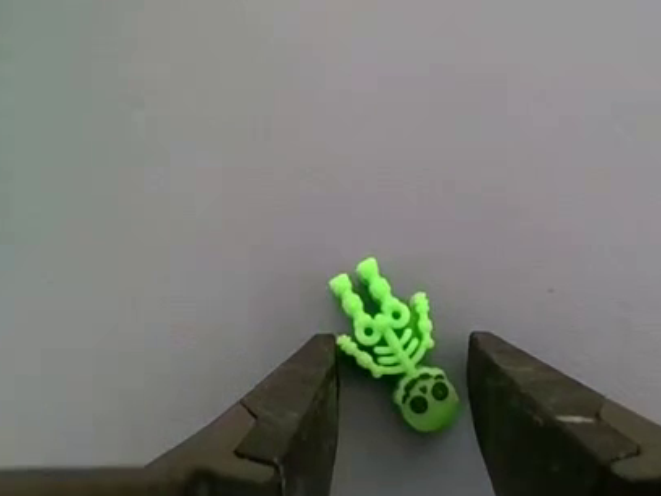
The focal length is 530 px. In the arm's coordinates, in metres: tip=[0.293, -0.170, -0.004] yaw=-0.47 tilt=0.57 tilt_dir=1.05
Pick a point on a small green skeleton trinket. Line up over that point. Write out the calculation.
Small green skeleton trinket: pixel (392, 341)
Where the gripper would land: (398, 365)
Gap right in the image ~ -0.002 m
Gap up in the image ~ 0.004 m
Image right, in the arm's axes = (cos(yaw), sin(yaw)) = (cos(-0.47), sin(-0.47)) = (0.892, -0.453)
Image up, in the arm's axes = (-sin(yaw), cos(yaw)) = (0.453, 0.892)
Move = gap right * image right + gap up * image up = -0.002 * (0.892, -0.453) + 0.004 * (0.453, 0.892) = (0.000, 0.004) m
Goal = tip + move = (0.293, -0.170) + (0.000, 0.004) = (0.293, -0.166) m
Length of the move = sqrt(0.000**2 + 0.004**2) = 0.004 m
Lined up to begin with (within 0.02 m)? 0.004 < 0.02, so yes
